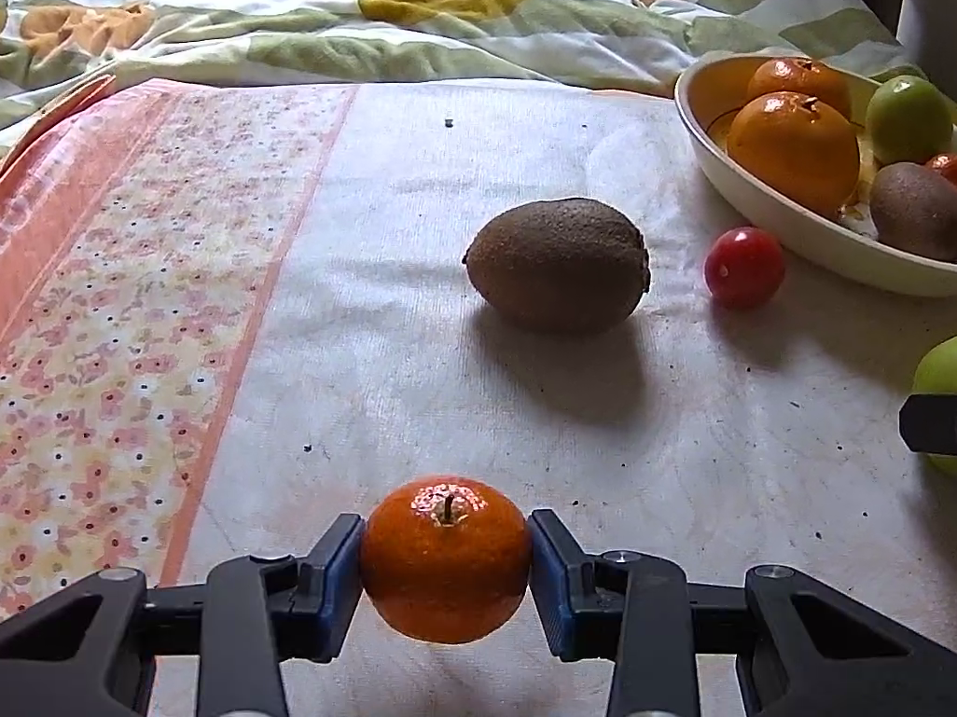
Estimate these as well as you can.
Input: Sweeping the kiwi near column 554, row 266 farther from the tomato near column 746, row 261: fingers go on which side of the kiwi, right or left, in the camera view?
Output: right
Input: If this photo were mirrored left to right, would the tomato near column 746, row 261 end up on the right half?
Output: no
